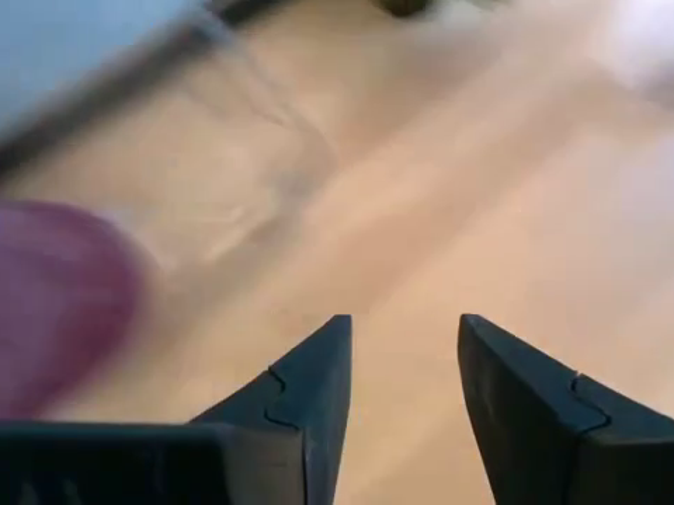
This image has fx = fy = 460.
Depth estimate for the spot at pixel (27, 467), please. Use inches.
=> In camera coordinates, the spot at pixel (27, 467) has a depth of 1.4 inches.
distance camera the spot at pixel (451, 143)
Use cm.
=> Along the camera's viewing axis, the spot at pixel (451, 143) is 37.0 centimeters out.
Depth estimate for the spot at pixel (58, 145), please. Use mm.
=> The camera is separated from the spot at pixel (58, 145) by 327 millimeters.
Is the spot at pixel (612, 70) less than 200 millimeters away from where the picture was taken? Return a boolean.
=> False
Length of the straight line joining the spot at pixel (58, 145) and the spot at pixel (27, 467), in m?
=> The direct distance between the spot at pixel (58, 145) and the spot at pixel (27, 467) works out to 0.352 meters.
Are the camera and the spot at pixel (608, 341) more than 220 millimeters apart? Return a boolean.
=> True
